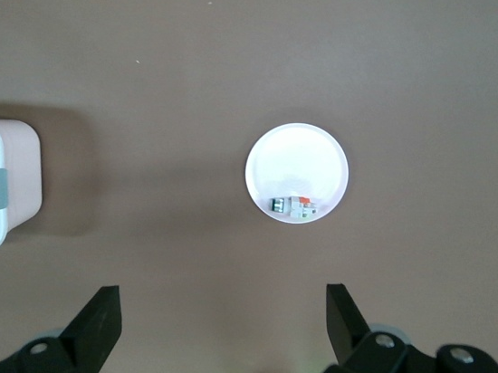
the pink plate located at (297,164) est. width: 18.5 centimeters
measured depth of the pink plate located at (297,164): 64.9 centimeters
